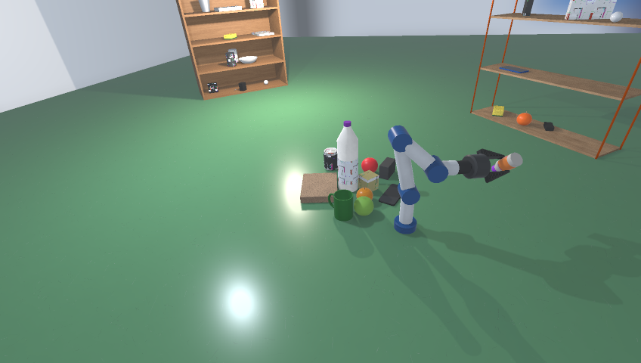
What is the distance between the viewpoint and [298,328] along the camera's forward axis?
855mm

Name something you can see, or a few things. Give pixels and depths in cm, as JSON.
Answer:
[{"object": "bottle", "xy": [508, 162], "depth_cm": 100.5}, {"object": "block", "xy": [387, 168], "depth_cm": 142.9}, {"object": "mug", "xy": [342, 206], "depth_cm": 119.1}, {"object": "phone", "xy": [390, 195], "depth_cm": 134.2}]

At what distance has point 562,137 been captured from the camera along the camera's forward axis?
170.4 cm

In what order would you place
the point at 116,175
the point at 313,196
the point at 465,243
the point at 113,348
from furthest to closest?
the point at 116,175, the point at 313,196, the point at 465,243, the point at 113,348

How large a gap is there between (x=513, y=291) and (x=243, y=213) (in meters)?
0.978

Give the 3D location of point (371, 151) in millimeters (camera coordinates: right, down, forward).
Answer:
(275, -161, 1713)

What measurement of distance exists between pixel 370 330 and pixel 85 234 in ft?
3.794

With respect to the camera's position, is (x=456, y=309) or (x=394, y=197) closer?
(x=456, y=309)

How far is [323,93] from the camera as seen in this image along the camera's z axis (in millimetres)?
2668

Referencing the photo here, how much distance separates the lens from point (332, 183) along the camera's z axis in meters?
1.405

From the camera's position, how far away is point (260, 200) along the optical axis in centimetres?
137.9

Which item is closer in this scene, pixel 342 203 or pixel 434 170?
pixel 434 170

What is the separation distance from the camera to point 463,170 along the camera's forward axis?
0.982 metres

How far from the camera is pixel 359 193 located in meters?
1.289

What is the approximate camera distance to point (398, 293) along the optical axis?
933mm

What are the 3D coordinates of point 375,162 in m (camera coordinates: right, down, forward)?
(0.256, -0.086, 1.482)

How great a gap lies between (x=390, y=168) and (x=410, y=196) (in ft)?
1.322

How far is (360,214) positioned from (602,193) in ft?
3.243
